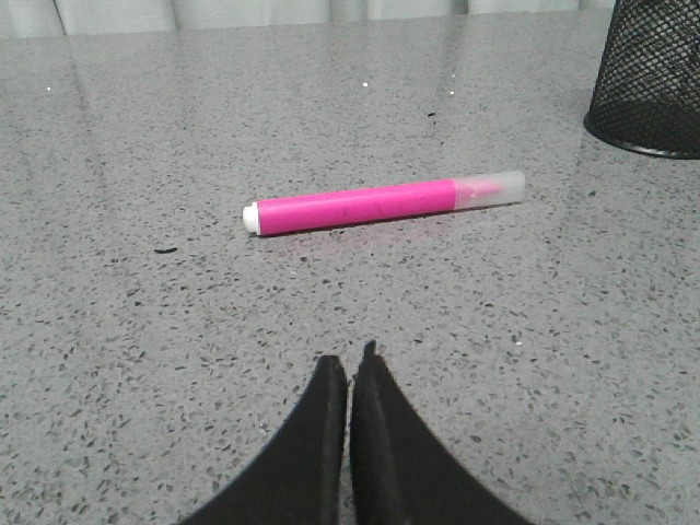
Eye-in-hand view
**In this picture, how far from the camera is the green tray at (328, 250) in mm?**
no green tray in this image

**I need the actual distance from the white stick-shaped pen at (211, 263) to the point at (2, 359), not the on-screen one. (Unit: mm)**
can't see any white stick-shaped pen

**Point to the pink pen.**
(383, 201)

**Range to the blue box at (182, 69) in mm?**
not found

